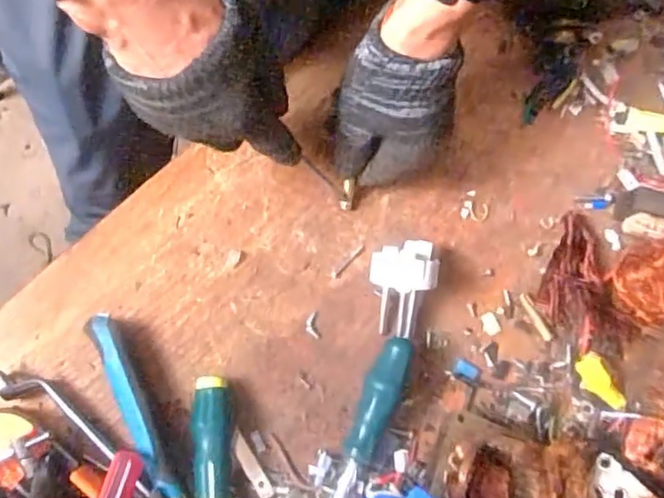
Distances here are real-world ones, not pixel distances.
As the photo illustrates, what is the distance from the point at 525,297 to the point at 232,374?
24.8 centimetres

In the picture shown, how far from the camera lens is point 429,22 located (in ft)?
1.30

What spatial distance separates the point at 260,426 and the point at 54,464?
159 millimetres

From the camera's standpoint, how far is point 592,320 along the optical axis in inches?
20.73

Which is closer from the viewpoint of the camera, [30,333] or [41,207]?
[30,333]

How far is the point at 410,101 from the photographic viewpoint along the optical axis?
429mm

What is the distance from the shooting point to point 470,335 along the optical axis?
52.2cm

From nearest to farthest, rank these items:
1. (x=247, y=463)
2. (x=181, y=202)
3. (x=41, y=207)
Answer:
(x=247, y=463), (x=181, y=202), (x=41, y=207)

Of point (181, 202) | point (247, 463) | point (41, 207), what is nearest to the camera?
point (247, 463)

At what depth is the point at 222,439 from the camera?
44.6 cm

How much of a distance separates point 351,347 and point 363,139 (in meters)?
0.17

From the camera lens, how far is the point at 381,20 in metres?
0.42

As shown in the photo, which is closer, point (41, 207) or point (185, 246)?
point (185, 246)

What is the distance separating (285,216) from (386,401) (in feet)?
0.57

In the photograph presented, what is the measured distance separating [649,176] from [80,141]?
525 mm

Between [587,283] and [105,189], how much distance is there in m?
0.53

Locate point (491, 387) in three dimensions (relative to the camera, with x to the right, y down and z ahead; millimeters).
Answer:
(123, 111, 517)

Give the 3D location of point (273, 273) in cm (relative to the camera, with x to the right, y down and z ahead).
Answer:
(-5.2, 2.1, 51.2)

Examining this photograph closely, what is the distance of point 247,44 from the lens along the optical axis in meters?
0.37

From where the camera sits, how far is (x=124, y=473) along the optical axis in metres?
0.41

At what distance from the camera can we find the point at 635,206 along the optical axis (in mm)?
551

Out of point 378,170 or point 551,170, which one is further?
point 551,170

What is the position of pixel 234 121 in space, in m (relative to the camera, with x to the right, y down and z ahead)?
(-0.063, -0.081, 0.380)
